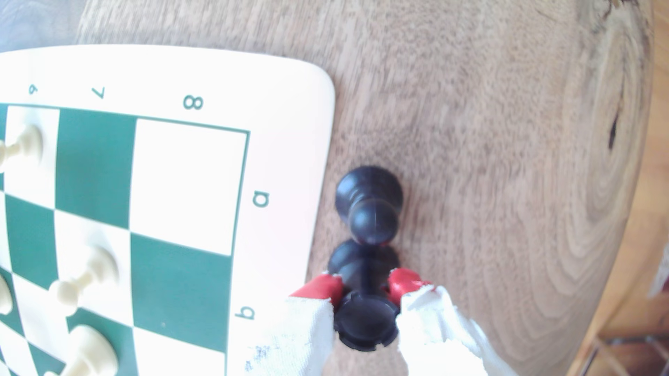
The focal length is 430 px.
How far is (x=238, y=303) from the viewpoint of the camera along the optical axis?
126 millimetres

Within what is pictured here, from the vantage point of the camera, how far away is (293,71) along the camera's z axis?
11.1 centimetres

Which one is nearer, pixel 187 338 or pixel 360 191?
pixel 360 191

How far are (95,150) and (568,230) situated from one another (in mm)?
154

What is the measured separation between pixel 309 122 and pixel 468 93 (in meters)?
0.04

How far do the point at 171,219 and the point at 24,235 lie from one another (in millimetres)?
79

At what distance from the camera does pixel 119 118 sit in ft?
0.37

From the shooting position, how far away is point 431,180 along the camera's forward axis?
0.387 feet

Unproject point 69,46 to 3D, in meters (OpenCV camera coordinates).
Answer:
(-0.098, -0.052, 0.108)

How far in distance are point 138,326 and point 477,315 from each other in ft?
0.38

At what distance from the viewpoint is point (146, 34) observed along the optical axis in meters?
0.11

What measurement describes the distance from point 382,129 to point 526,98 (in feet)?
0.14

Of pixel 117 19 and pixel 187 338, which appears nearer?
pixel 117 19

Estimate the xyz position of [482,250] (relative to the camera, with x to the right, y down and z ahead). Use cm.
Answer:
(3.9, 1.6, 12.3)

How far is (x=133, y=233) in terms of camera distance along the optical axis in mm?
121

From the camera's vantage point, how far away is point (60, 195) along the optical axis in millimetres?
119

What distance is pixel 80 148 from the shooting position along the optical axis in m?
0.12

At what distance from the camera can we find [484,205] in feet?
0.39

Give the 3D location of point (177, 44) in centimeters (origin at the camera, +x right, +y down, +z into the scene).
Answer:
(-5.1, -4.5, 11.0)

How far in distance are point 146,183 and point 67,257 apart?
51 mm
